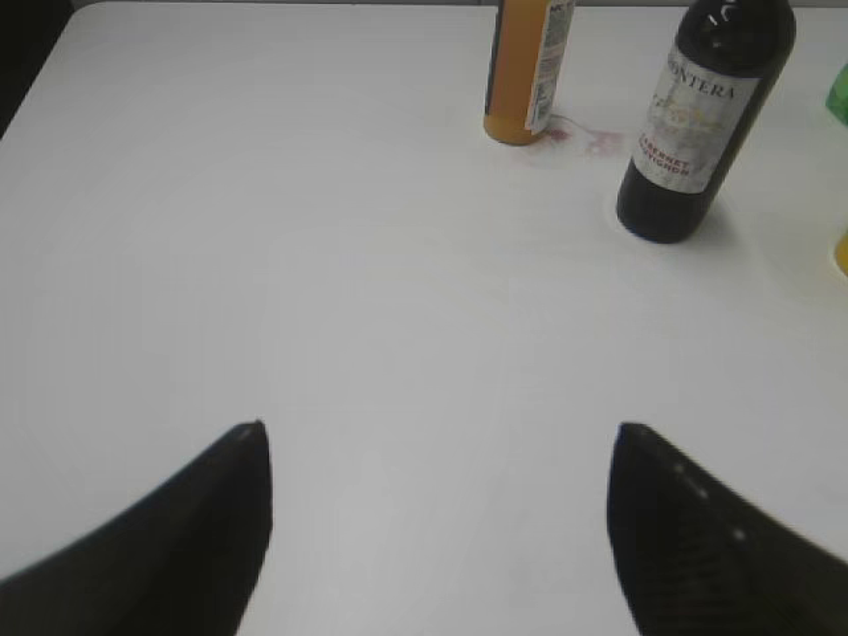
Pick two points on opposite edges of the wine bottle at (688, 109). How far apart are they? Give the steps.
Physical size ≈ 5.8 cm
Edges: (653, 96), (747, 132)
Size in the image = √((747 − 653)² + (132 − 96)²) = 101 px
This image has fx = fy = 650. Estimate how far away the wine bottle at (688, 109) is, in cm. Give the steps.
Depth = focal length × physical size / size in the image = 650 × 5.8 / 101 = 37.3 cm
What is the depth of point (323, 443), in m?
0.350
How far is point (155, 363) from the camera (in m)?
0.378
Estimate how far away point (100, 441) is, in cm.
34.7
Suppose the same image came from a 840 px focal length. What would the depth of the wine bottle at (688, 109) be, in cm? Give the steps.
Depth = focal length × physical size / size in the image = 840 × 5.8 / 101 = 48.2 cm
